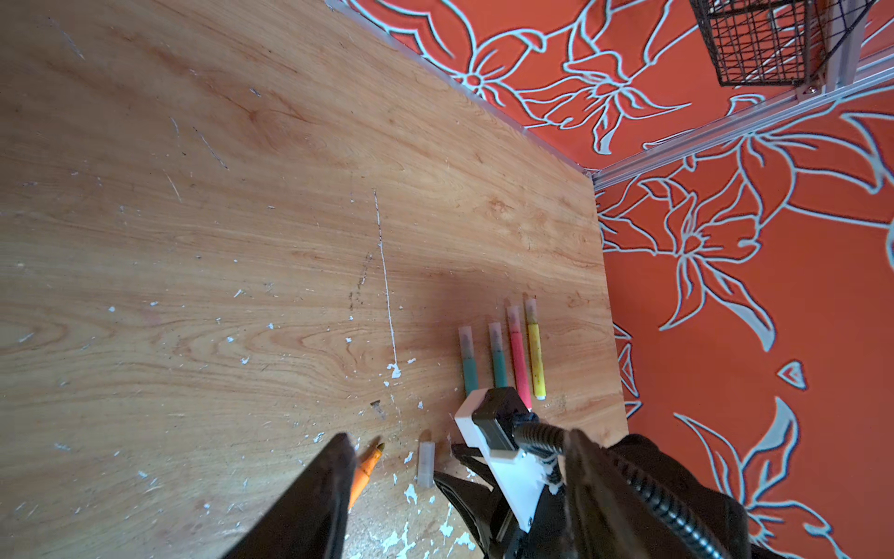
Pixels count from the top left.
Is the yellow pen located at (534, 353) within a radius of 80 cm around the gripper fingertips? Write 1 for yes and 0 for no. -> 1
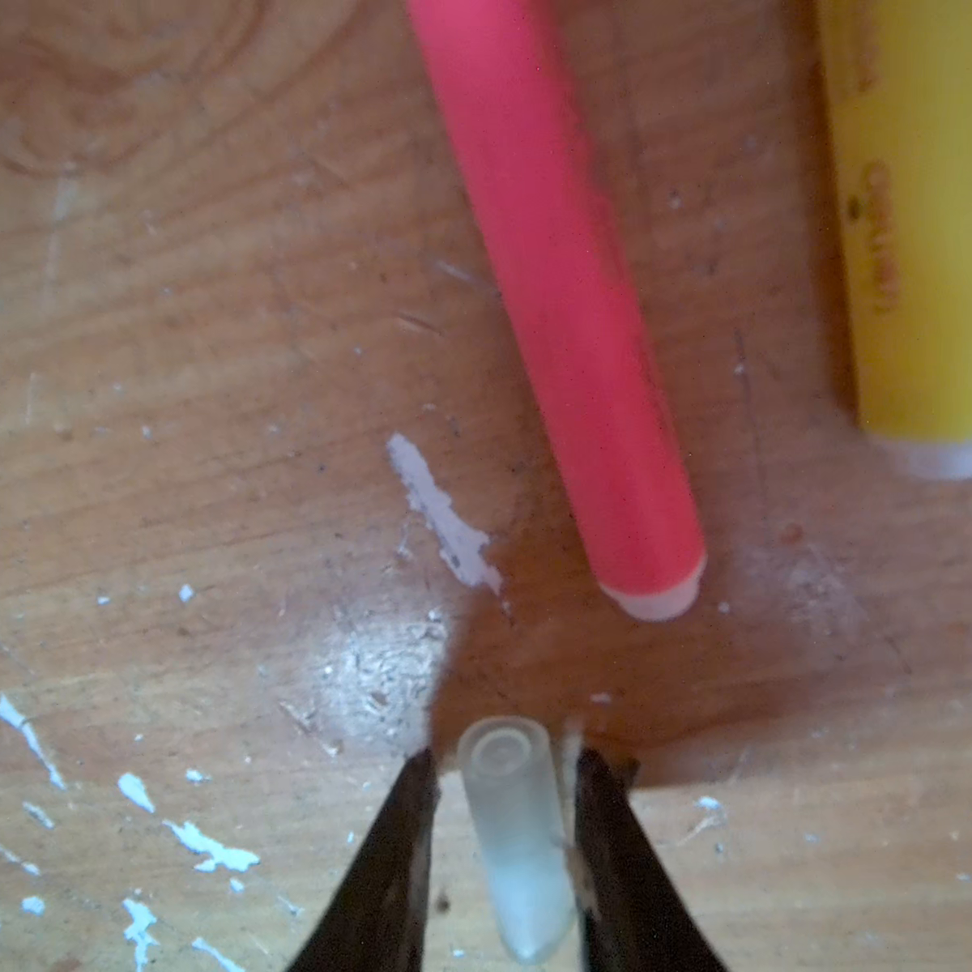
Is the pink pen located at (553, 294) within a radius of 20 cm around the gripper fingertips? Write 1 for yes and 0 for no. -> 1
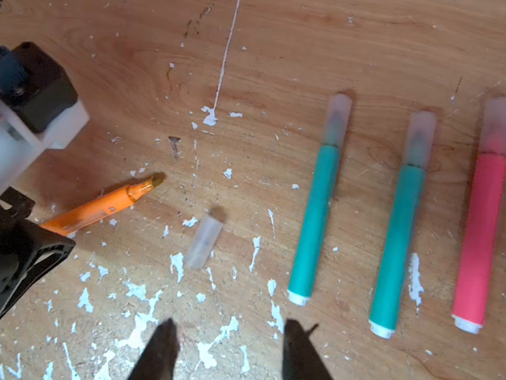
Is the teal pen located at (316, 208) within a radius of 30 cm around the gripper fingertips? Write 1 for yes and 0 for no. -> 1
